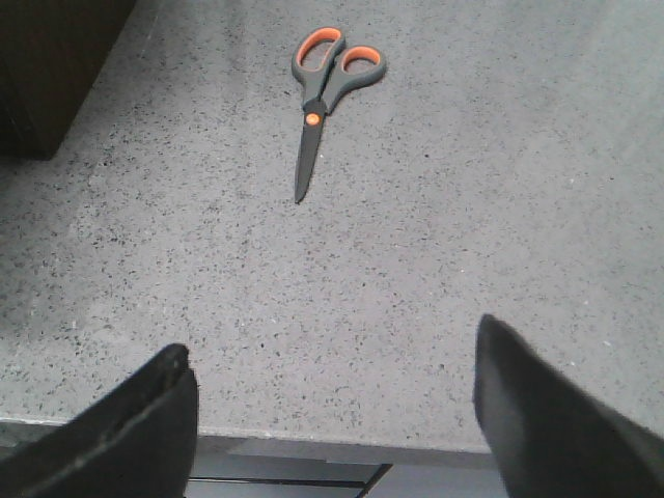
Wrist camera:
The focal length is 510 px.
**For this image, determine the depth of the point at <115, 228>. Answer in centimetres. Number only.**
32

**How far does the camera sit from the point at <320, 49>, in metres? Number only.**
0.46

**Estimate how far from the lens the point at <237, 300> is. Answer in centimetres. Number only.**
30

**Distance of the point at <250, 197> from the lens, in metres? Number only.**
0.35

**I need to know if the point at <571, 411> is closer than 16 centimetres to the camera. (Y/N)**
Y

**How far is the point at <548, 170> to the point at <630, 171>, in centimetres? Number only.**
7

